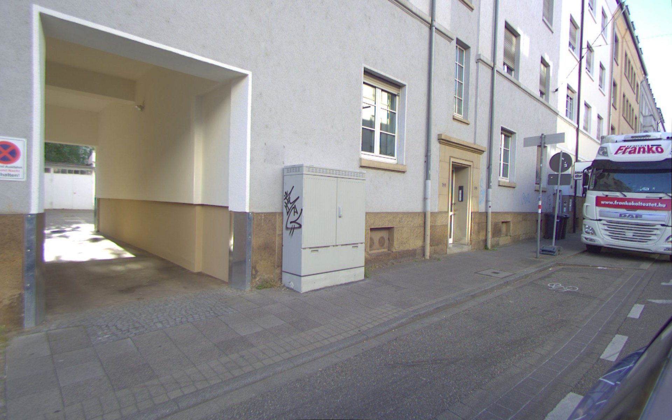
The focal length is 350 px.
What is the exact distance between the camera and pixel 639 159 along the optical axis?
10.1 metres

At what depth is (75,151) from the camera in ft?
121

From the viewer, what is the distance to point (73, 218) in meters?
16.8

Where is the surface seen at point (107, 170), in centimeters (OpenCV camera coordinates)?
(-738, -113, 1142)

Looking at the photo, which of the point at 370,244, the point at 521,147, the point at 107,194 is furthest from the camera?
the point at 521,147

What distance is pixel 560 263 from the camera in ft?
28.9

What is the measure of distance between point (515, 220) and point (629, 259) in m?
3.29

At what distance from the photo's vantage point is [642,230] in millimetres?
9915

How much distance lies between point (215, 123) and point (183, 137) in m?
1.12

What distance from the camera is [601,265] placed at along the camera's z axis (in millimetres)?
8617

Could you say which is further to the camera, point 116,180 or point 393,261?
point 116,180

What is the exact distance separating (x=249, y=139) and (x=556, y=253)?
30.0 feet

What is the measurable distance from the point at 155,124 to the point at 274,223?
4.38m

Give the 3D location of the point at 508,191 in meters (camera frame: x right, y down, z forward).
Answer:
(6.05, -0.47, 11.89)

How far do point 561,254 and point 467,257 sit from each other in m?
3.50

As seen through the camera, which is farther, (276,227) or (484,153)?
(484,153)

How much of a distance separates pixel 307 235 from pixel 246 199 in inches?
40.4

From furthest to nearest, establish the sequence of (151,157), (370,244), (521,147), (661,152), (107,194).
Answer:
(521,147) > (107,194) > (661,152) > (151,157) > (370,244)

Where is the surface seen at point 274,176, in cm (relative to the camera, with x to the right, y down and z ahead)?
(-89, -45, 543)

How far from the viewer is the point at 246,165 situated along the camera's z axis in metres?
5.10

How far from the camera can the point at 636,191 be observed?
395 inches

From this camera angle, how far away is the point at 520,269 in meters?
7.42

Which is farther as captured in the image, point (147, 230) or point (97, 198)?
point (97, 198)
